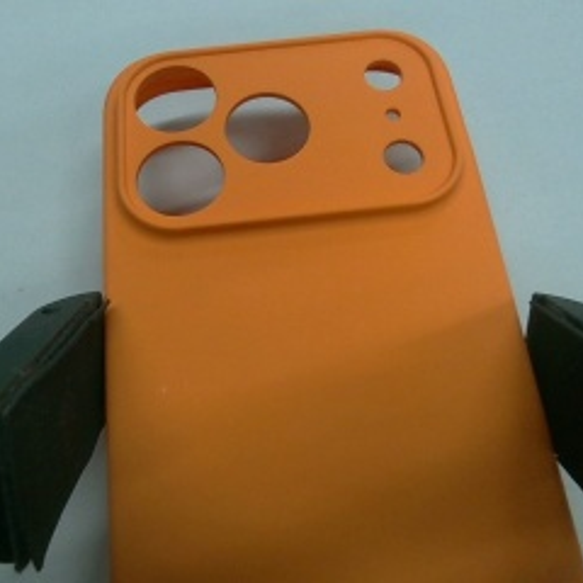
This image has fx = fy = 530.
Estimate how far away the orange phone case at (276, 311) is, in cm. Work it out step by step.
Actual size: about 6.6 cm
Opposite edges: (108, 316), (513, 306)
Size in pixels = sqrt((513 - 108)^2 + (316 - 306)^2) = 405 px
Depth = focal length * actual size / size in pixels = 530 * 6.6 / 405 = 8.6 cm
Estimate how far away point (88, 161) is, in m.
0.133
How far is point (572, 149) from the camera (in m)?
0.136
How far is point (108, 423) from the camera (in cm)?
8.3
